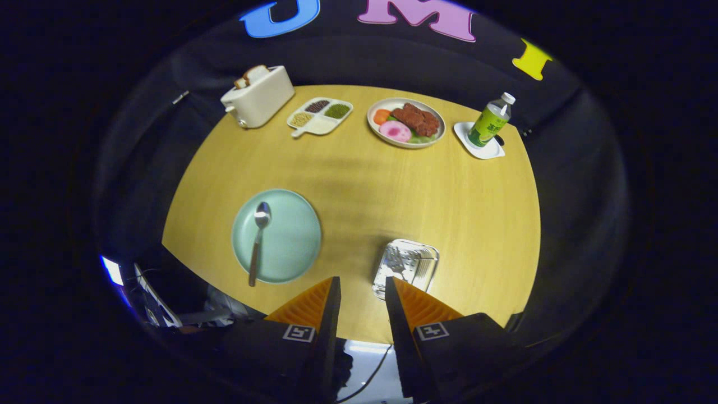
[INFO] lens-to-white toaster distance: 35.2 centimeters.
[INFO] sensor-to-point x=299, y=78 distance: 47.0 centimeters.
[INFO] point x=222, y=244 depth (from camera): 33.2 centimeters.
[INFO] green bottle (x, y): x=489, y=122
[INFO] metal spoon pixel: x=257, y=240
